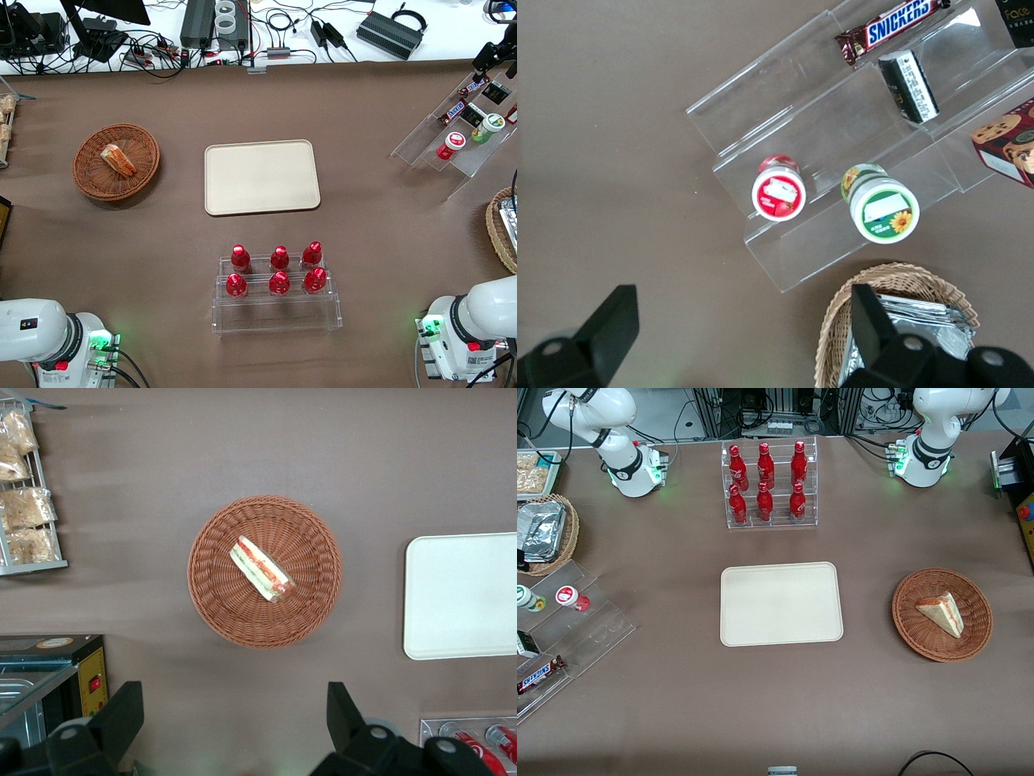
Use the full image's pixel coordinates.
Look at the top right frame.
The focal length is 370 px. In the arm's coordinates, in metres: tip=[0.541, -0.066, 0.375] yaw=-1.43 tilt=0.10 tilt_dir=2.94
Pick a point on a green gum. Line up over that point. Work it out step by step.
Green gum: pixel (882, 206)
Spot straight below the gripper: (767, 164)
Offset right in the image ≈ 0.098 m
Offset up in the image ≈ -0.019 m
Image right, in the arm's axes = (cos(yaw), sin(yaw)) = (cos(-1.43), sin(-1.43)) = (0.140, -0.990)
Image up, in the arm's axes = (-sin(yaw), cos(yaw)) = (0.990, 0.140)
Move = offset right × image right + offset up × image up = 0.098 × (0.140, -0.990) + (-0.019) × (0.990, 0.140) = (-0.005, -0.100) m
Target = tip + move = (0.541, -0.066) + (-0.005, -0.100) = (0.536, -0.166) m
Length of the move = √((-0.005)² + (-0.100)²) = 0.100 m
Already lined up (within 0.02 m)? 0.100 ≥ 0.02, so no
